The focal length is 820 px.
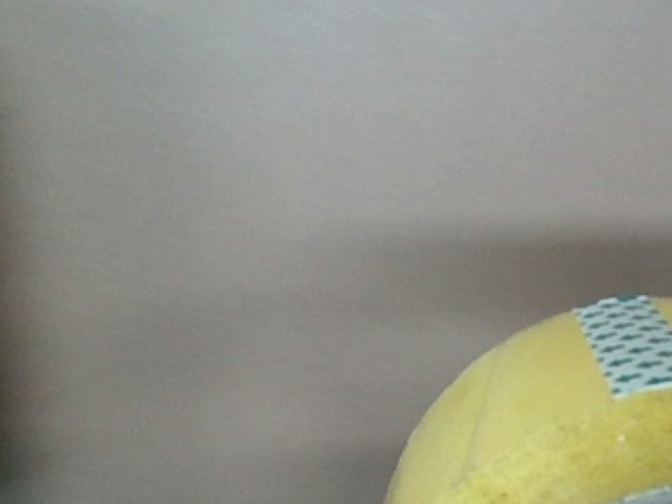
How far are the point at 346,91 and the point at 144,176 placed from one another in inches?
2.99

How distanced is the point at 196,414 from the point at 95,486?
0.164 feet

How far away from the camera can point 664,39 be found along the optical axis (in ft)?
0.834

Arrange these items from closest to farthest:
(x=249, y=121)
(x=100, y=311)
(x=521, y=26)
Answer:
1. (x=521, y=26)
2. (x=249, y=121)
3. (x=100, y=311)

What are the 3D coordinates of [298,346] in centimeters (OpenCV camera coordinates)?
(-1.3, 3.4, 29.7)

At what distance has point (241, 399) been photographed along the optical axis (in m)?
0.304

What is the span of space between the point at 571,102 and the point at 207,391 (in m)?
0.165

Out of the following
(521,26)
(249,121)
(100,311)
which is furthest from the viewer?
(100,311)

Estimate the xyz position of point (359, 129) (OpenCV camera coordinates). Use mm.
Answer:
(8, -41, 279)

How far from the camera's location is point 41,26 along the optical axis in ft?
0.956

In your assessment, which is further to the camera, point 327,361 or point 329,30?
point 327,361

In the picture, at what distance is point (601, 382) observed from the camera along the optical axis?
0.122 m

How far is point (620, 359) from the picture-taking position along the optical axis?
12.7cm

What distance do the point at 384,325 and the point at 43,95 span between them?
13.8 cm

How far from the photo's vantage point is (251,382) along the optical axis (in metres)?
0.302

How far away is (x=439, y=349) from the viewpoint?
0.287 metres

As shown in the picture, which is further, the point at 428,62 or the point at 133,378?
the point at 133,378

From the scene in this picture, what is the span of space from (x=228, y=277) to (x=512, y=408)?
17.9cm

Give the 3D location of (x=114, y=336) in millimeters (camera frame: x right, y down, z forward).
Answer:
(-78, 31, 308)

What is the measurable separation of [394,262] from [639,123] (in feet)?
0.311

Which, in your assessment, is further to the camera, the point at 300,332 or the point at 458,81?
the point at 300,332

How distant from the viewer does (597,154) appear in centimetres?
26.5

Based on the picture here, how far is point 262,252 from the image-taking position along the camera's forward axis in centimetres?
29.3
